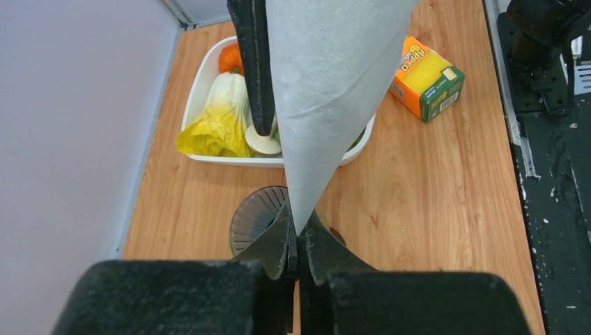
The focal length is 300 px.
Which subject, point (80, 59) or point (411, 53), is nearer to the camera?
point (411, 53)

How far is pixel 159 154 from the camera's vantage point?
0.673 meters

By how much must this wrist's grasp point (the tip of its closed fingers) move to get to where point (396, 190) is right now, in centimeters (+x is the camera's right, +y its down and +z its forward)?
(15.5, 1.5, 33.5)

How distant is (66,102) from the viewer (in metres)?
0.549

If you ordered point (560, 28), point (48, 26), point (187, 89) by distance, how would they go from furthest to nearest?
point (187, 89) > point (48, 26) > point (560, 28)

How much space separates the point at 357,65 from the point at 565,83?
54.4 centimetres

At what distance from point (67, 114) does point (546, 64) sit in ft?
2.679

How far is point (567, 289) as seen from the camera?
1.220 feet

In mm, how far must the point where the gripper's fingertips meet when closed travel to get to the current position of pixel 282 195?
189

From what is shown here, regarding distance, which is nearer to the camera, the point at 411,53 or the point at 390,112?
the point at 411,53

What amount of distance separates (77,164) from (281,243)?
63.2 cm

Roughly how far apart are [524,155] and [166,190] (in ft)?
2.116

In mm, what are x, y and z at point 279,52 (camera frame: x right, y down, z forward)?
(-5, -30, 77)

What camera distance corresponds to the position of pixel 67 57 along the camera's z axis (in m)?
0.554

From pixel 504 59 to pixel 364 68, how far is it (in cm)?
55.7

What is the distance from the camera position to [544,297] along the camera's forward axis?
377 mm

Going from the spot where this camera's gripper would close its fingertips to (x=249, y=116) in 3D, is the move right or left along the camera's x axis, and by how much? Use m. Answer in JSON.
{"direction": "left", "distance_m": 0.101}

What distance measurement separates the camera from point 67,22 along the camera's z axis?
0.557 m

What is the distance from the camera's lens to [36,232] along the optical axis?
19.50 inches

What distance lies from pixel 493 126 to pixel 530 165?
7.7 cm

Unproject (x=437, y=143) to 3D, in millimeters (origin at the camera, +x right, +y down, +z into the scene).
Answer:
(222, -44, 490)

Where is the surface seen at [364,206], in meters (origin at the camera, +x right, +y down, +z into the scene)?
(0.103, 0.058, 0.491)

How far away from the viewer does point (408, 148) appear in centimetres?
50.2

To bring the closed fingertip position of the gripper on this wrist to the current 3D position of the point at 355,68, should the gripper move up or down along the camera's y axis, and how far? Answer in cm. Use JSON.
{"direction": "up", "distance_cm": 4.4}

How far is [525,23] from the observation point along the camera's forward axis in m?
0.405

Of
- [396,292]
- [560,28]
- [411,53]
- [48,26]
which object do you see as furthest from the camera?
[48,26]

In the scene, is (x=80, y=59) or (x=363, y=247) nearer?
(x=363, y=247)
